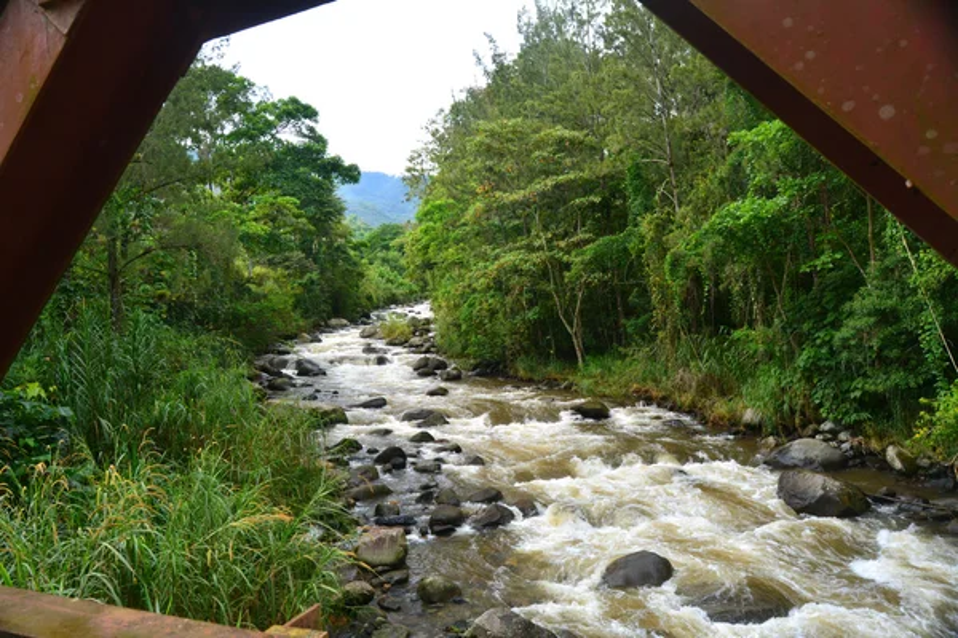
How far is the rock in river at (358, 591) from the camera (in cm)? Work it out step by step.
Edge pixels: (341, 592), (375, 592)
True size ≈ 27.5 cm
Size in the image = 375 − 341 = 34 px
Focal length ≈ 610 px
Distance from the camera = focal length × true size ÷ size in the image = 610 × 27.5 ÷ 34 = 493.4 cm
